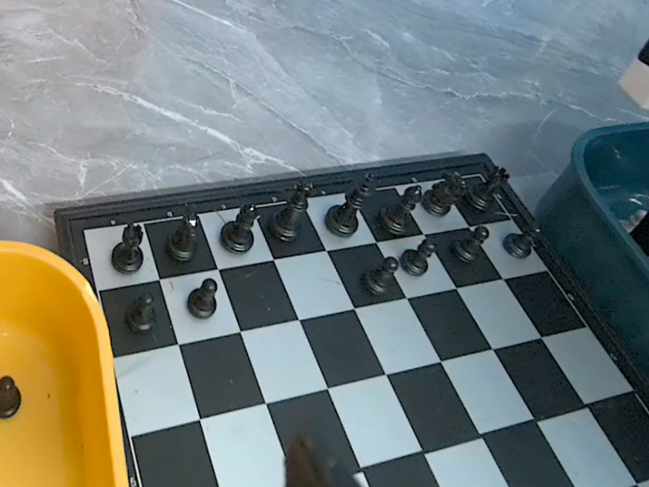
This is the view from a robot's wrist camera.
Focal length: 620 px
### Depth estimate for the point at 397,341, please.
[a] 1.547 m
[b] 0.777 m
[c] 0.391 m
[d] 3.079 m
[c]

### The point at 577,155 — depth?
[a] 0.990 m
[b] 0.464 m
[b]

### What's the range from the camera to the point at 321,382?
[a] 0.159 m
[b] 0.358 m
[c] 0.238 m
[b]

